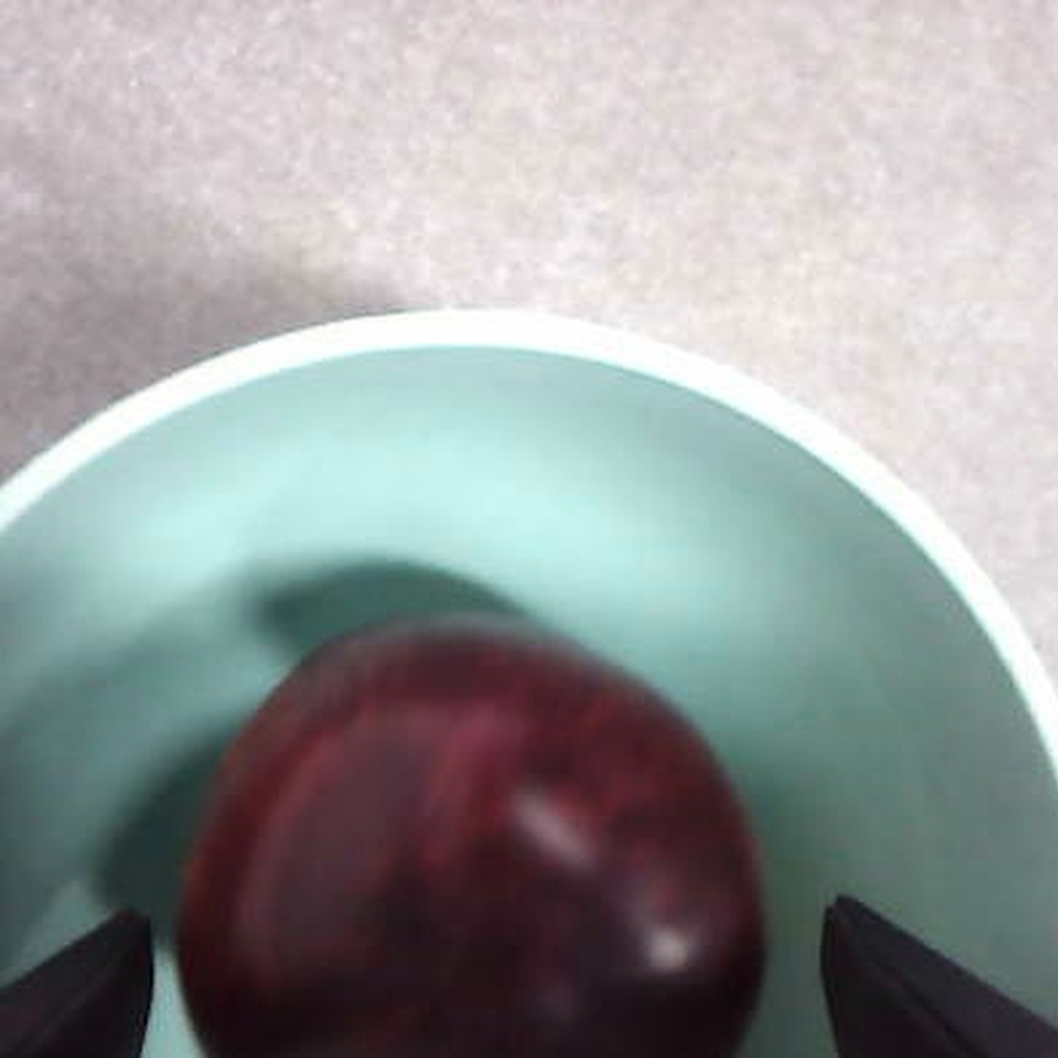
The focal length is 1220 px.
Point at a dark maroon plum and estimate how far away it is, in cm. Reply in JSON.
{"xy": [473, 809], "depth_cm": 10.8}
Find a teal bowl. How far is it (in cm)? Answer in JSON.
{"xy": [420, 337], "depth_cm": 11.1}
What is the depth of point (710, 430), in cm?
12.0
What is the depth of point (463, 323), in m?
0.112
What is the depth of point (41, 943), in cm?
14.2
